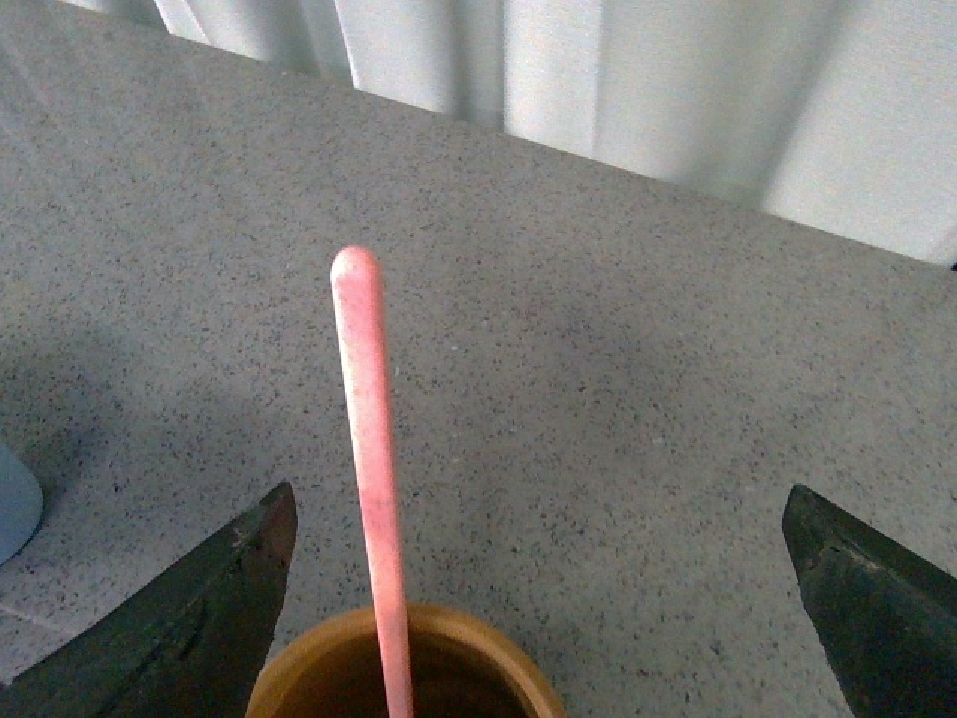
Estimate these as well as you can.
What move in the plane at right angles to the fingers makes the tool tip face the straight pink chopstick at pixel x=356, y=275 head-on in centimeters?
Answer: left: 2.6, up: 3.6
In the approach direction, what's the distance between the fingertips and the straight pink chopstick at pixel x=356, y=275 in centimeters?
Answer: 1.0
